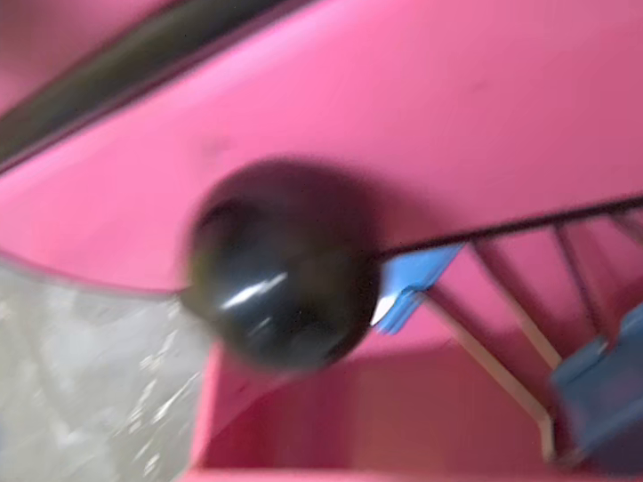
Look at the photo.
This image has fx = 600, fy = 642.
dist the point at (135, 220) to the point at (159, 20), in centimetres?
Answer: 5.2
How much more depth does the point at (135, 220) have than the point at (301, 322), in centimetres?
Answer: 2.9
Farther one, the point at (107, 185) or the point at (159, 20)?
Answer: point at (107, 185)
Work out how far the point at (301, 322) is from the point at (620, 57). [centimetres]
Answer: 4.9
What's the camera depth reading for the point at (580, 417), in centimetres?
Answer: 11.1
Please determine how far apart the point at (580, 417) and the point at (128, 213) are. [centimetres]
Answer: 9.2
From the viewpoint of this shot, is the point at (620, 57) under 2.4 centimeters away? Yes or no?
Answer: no
What's the z-distance of the point at (128, 213) from the camera, in centimetres?
Answer: 11.1
